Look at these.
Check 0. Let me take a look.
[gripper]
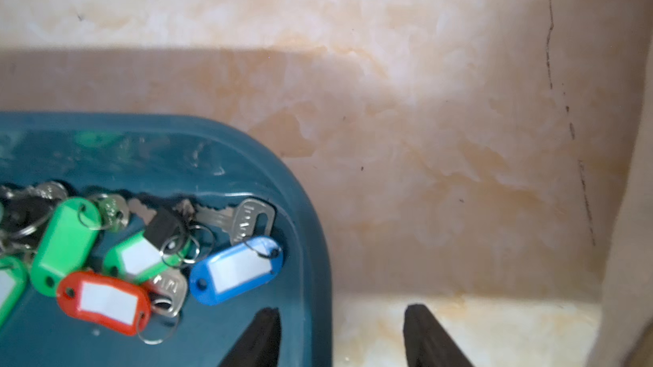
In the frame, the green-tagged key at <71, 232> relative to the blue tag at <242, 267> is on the left.
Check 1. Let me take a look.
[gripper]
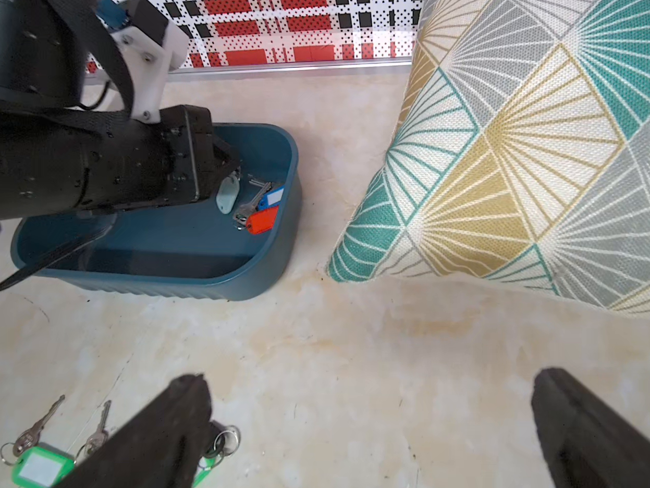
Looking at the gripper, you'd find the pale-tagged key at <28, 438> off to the left in this shot.
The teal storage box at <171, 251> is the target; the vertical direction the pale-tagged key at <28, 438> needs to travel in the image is up.
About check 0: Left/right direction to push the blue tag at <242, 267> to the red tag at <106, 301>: left.
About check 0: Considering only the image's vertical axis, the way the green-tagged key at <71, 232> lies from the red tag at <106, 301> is up.
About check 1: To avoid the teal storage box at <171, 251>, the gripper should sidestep right.
